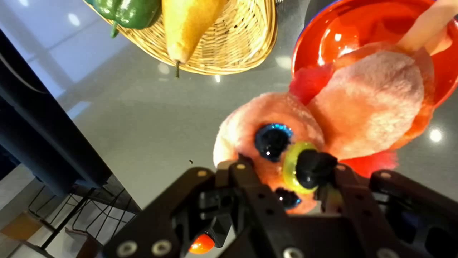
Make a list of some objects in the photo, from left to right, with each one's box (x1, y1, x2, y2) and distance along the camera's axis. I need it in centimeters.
1. black wire rack: [28, 178, 141, 250], 402.4 cm
2. wicker basket: [118, 0, 277, 75], 29.5 cm
3. yellow pear: [162, 0, 227, 66], 25.6 cm
4. red bowl: [292, 0, 458, 107], 25.6 cm

